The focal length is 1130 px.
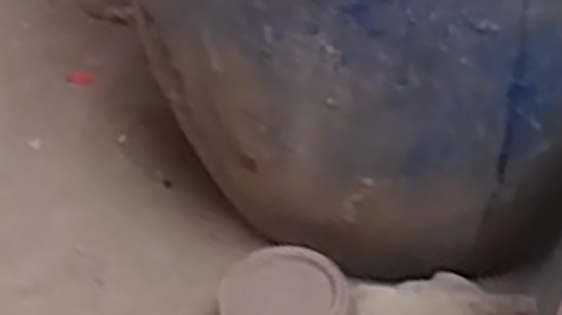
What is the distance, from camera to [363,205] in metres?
0.871

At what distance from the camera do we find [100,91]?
119.8cm

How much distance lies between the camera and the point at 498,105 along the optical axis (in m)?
0.781

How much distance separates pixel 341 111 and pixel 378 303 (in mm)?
183

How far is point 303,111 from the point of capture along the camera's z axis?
31.94 inches

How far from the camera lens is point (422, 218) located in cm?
88.3

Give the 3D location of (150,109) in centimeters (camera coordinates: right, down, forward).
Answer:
(-13.4, -4.9, 116.5)

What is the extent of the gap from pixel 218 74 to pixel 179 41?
42 millimetres

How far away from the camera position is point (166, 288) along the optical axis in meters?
1.027

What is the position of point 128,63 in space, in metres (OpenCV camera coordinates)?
(-0.163, -0.100, 1.207)

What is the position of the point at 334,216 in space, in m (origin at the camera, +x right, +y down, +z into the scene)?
(0.042, 0.047, 0.903)

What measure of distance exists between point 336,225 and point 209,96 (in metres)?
0.152

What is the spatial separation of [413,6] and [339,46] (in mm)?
59

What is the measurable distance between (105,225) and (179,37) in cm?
28.6

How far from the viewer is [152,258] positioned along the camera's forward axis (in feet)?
3.434

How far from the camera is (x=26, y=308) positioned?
101.6cm

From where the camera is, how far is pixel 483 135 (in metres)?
0.799

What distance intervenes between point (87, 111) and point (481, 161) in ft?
1.671
